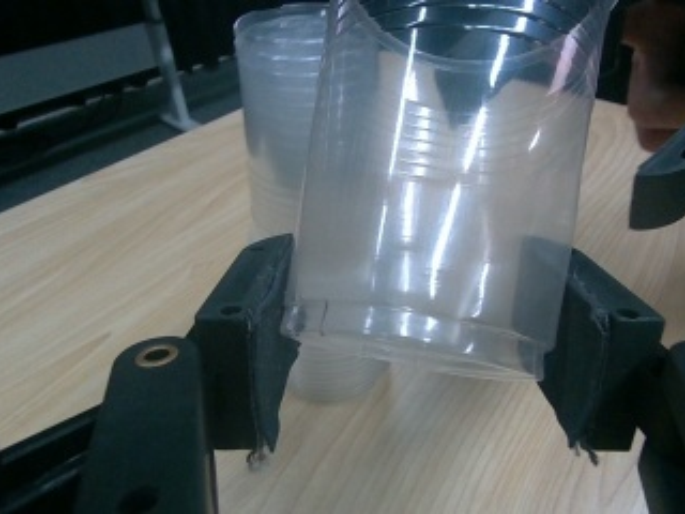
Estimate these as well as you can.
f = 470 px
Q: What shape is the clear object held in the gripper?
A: It is roughly a cylinder that tapers slightly.
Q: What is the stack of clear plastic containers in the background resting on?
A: The stack is resting on the table.
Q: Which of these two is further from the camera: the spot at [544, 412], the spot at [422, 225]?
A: spot at [544, 412]
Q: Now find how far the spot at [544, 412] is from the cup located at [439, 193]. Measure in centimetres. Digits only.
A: 21.7
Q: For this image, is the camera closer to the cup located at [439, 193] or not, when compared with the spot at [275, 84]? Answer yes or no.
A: yes
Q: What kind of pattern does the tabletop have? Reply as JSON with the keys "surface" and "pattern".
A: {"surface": "tabletop", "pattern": "wood grain"}
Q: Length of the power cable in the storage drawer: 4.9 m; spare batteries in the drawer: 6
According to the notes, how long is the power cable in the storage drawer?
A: 4.9 m
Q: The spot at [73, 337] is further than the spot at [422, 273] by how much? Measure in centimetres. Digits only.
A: 22.6
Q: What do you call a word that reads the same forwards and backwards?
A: A word that reads the same in both directions is called a palindrome.
